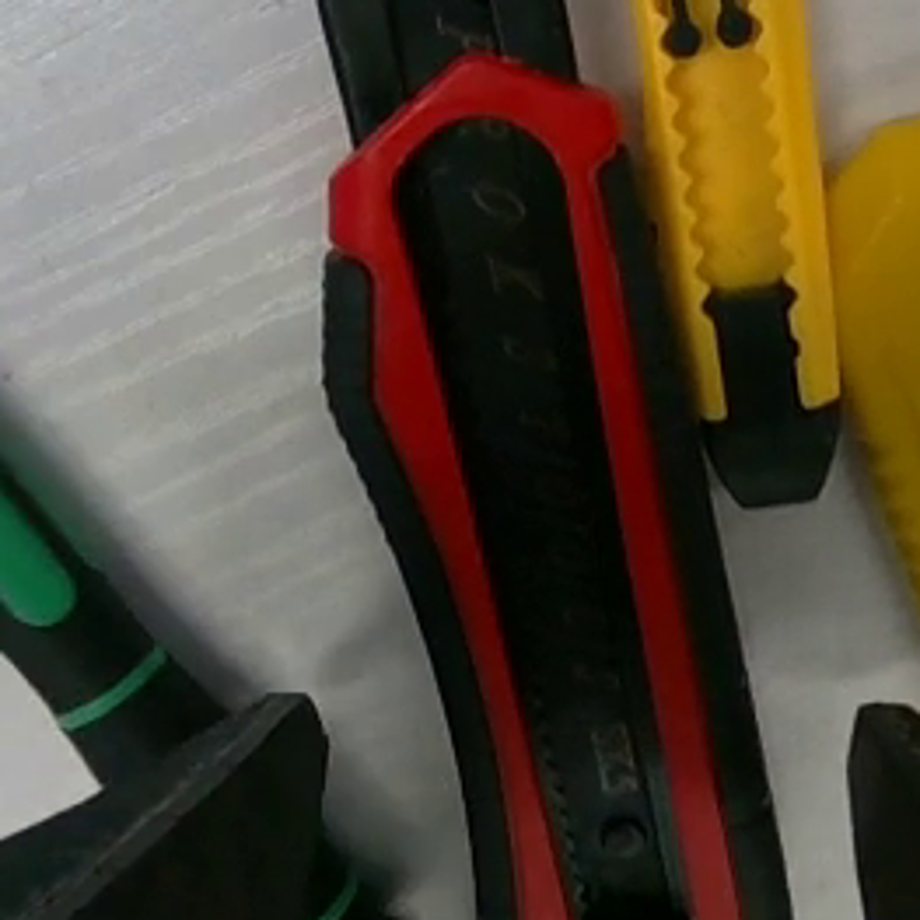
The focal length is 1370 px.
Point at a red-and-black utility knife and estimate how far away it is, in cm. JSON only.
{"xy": [557, 697], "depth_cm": 14.0}
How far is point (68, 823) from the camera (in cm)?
10.4
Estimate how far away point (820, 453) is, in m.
0.13
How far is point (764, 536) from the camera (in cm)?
14.8
